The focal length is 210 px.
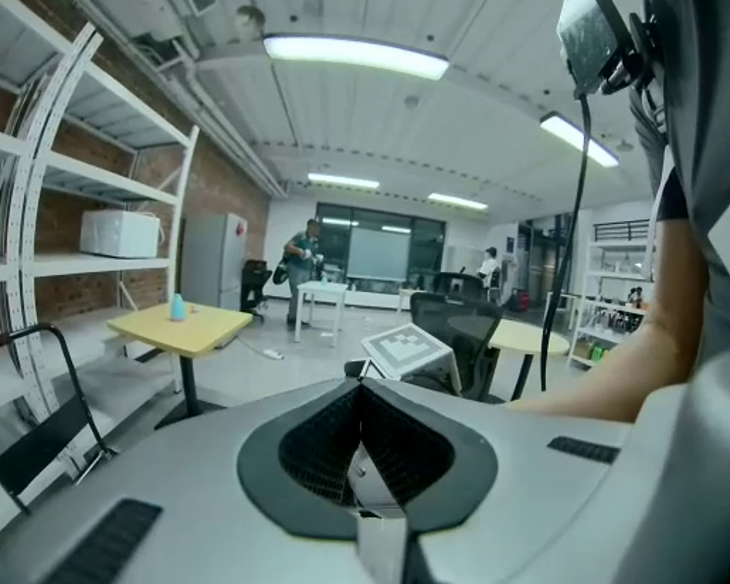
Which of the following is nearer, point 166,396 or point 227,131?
point 166,396

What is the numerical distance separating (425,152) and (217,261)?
10.573 ft

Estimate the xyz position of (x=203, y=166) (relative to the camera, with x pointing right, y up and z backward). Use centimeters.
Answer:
(-202.8, 155.2, -200.1)

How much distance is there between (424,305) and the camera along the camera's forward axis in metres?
1.252

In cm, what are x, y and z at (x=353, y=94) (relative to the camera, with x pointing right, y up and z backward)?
(-9.2, 208.1, -172.1)

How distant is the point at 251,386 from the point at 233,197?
296.3 centimetres

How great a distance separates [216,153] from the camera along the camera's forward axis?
2.176m

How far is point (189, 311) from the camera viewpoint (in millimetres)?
1108

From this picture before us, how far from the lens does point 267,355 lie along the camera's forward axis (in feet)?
7.491

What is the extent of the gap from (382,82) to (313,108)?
905 mm

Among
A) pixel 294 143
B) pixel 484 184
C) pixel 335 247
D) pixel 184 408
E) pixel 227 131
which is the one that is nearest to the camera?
pixel 184 408

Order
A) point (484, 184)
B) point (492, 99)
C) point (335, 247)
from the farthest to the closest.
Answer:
point (335, 247), point (484, 184), point (492, 99)

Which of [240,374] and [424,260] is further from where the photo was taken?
[424,260]

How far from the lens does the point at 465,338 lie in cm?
119.8

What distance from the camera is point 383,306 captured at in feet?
17.979

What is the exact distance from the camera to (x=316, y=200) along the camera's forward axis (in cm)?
489.2

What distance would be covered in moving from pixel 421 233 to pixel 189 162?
497.7 cm

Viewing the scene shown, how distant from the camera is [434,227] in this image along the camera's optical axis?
5.195 metres

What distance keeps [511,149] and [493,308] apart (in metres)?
2.671

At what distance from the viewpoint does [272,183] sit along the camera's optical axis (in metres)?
3.692

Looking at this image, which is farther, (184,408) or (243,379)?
(243,379)

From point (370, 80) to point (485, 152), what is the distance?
195.1 centimetres

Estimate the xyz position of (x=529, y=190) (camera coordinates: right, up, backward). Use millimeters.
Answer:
(3204, 1876, -3314)
